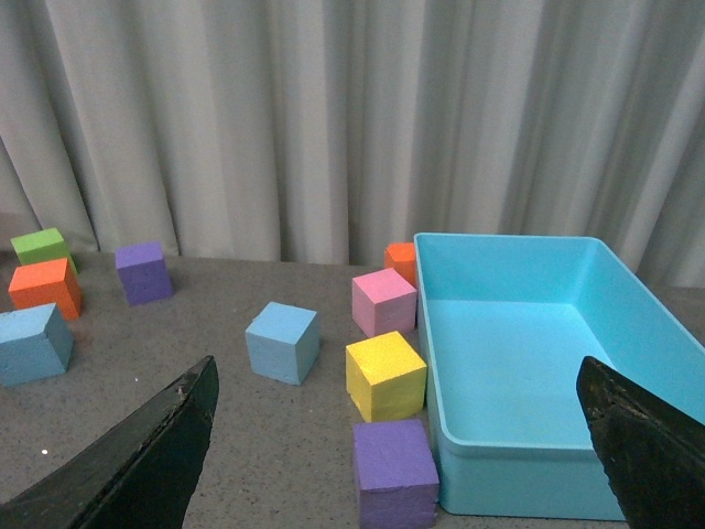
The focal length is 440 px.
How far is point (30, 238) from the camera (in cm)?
64.0
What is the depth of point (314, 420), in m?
0.436
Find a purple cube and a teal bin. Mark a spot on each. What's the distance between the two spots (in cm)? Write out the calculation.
Purple cube: pixel (392, 460), depth ≈ 32.7 cm
Teal bin: pixel (514, 308), depth ≈ 60.7 cm
Gap in the image plane ≈ 21.4 cm
Depth gap = 60.7 - 32.7 = 28.0 cm
Distance = sqrt(gap in the image plane^2 + depth gap^2) = sqrt(21.4^2 + 28.0^2) = 35.2 cm
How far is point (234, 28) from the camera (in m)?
0.542
